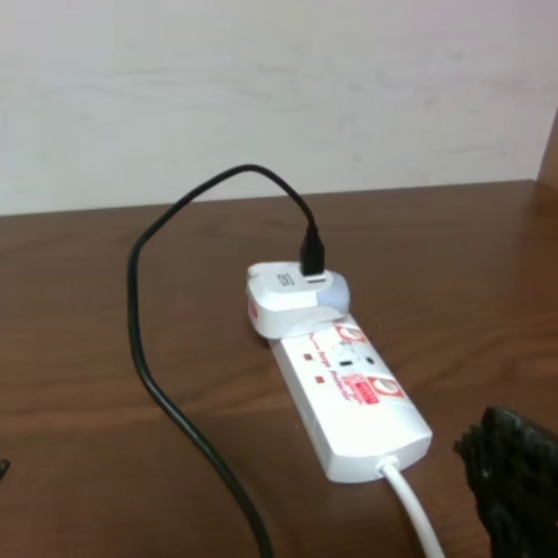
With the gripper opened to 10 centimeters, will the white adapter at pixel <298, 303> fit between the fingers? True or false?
True
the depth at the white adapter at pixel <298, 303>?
The estimated depth of the white adapter at pixel <298, 303> from the camera is 343 millimeters.
